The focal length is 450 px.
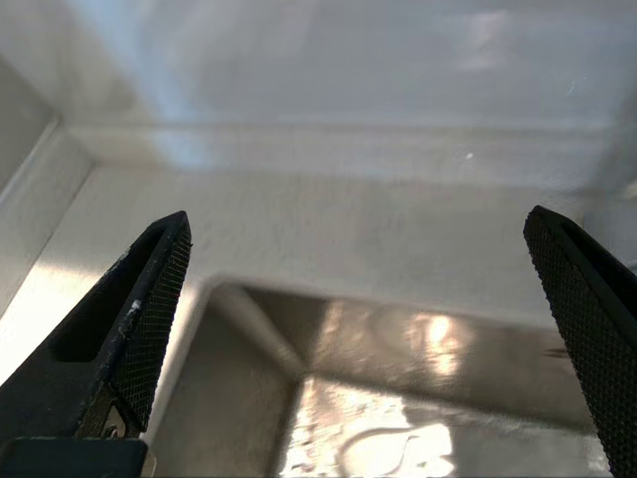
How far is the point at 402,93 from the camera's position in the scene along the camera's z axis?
300 millimetres

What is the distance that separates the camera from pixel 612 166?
292 mm

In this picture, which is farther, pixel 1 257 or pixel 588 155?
pixel 1 257

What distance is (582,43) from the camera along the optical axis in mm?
246

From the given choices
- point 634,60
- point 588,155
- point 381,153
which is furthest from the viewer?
point 381,153

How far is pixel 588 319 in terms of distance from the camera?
0.09 m

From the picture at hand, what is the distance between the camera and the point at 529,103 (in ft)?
0.93

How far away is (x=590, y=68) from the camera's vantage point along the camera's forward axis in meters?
0.26

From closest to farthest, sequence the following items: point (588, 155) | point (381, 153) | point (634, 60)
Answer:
1. point (634, 60)
2. point (588, 155)
3. point (381, 153)

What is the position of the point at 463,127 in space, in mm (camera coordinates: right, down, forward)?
(101, -78, 309)

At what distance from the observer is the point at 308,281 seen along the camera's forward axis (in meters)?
0.31

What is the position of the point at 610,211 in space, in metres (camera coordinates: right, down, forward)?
(0.197, -0.019, 0.295)

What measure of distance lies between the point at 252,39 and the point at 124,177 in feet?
0.66

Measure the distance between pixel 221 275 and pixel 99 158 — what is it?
0.646 ft

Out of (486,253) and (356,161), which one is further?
(356,161)

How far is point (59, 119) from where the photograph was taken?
41.1cm

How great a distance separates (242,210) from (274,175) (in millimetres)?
41

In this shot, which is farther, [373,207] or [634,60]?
[373,207]

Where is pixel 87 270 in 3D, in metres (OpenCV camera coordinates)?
(-0.191, 0.026, 0.367)

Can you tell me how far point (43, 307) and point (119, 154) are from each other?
151 mm

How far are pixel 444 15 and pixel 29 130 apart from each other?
1.178 feet

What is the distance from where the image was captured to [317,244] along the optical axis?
32.9 cm

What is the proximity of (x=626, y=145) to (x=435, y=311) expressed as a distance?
163mm
